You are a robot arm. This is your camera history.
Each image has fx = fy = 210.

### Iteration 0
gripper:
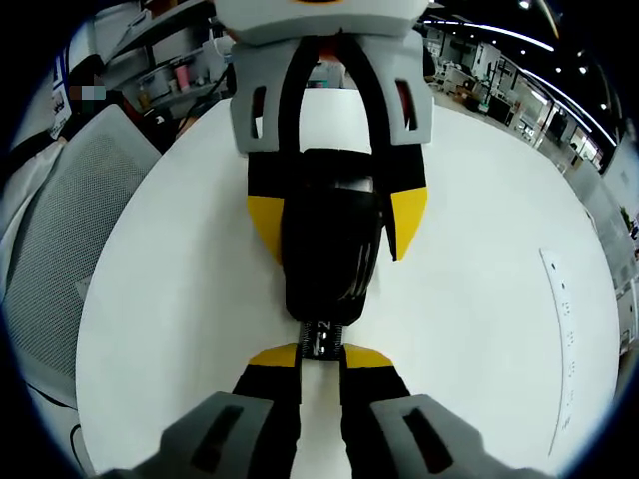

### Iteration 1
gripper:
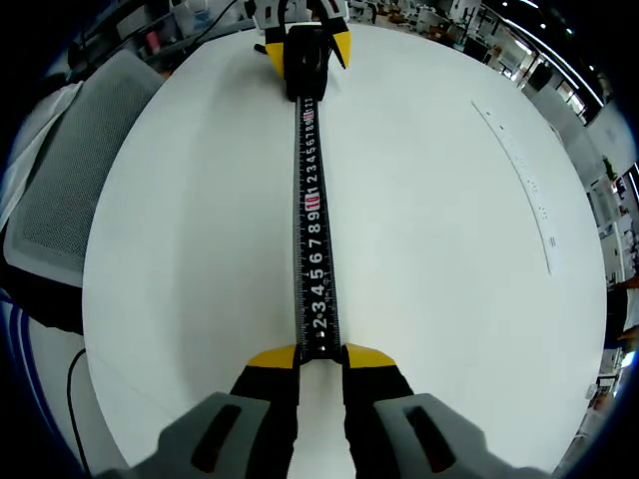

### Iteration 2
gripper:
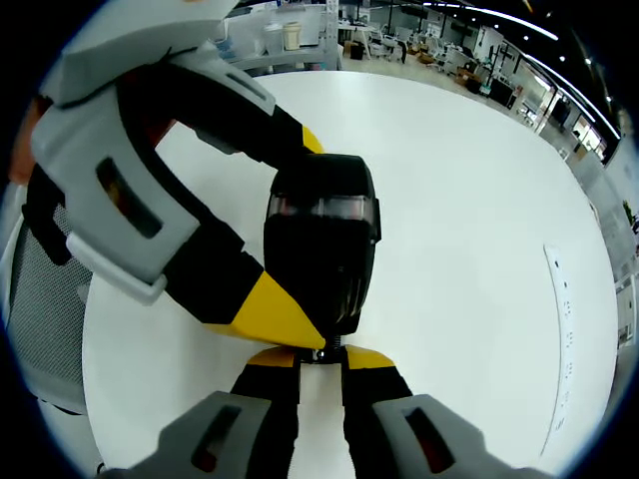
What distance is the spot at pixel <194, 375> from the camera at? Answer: Approximately 11.0 centimetres.
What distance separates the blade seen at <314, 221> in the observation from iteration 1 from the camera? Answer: The depth is 14.0 centimetres.
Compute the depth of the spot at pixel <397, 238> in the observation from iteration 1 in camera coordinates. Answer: 15.0 centimetres or so.
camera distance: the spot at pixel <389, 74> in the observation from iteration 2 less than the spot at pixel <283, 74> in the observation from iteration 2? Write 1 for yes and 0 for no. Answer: 0
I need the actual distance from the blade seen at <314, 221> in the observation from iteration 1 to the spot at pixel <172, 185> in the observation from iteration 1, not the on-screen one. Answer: Best guess: 14.5 centimetres.
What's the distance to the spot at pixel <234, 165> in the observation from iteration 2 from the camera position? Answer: The depth is 20.3 centimetres.
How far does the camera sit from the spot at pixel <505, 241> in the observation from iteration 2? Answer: It's about 15.9 centimetres away.
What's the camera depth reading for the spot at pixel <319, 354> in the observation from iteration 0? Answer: The depth is 10.9 centimetres.
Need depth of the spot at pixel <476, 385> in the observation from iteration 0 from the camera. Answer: Depth: 10.1 centimetres.
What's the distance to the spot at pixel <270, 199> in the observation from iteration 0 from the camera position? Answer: It's 10.1 centimetres away.
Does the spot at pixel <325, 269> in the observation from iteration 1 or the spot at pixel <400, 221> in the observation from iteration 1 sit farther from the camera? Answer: The spot at pixel <400, 221> in the observation from iteration 1, it's more distant.
